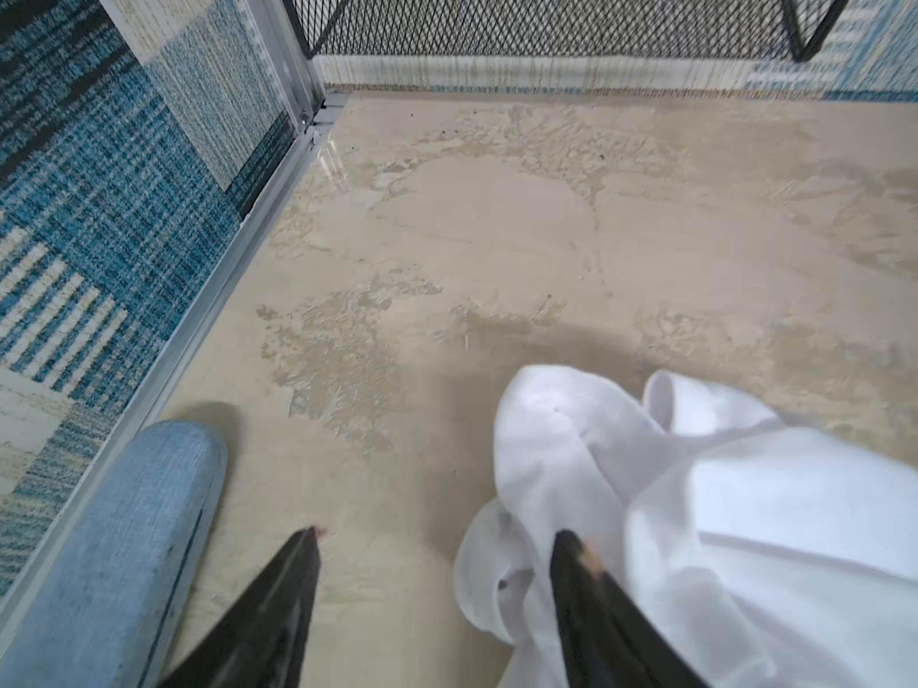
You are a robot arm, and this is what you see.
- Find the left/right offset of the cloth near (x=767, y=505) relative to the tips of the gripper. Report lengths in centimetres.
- My estimate is 10.1 centimetres to the right.
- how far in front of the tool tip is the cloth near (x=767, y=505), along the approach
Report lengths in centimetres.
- 1.9 centimetres.
